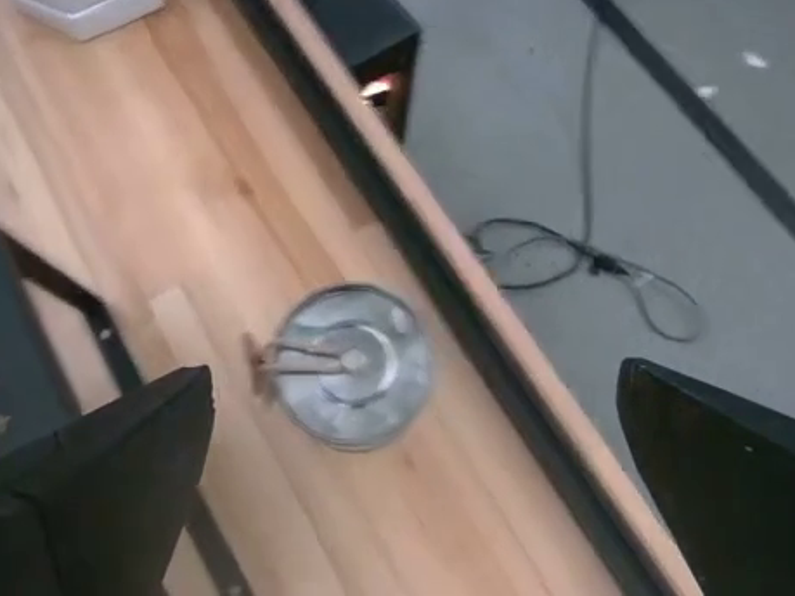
### the round silvery holder at (355, 399) broader than 10 centimetres
no

### Please report the distance between the lens and the round silvery holder at (355, 399). (Unit: centimetres)
26.6 centimetres

